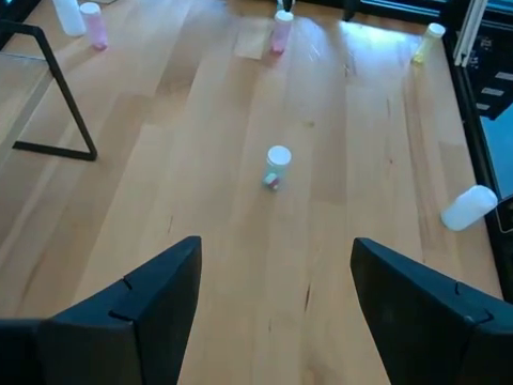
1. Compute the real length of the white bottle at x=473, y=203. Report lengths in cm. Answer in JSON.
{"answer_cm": 6.4}
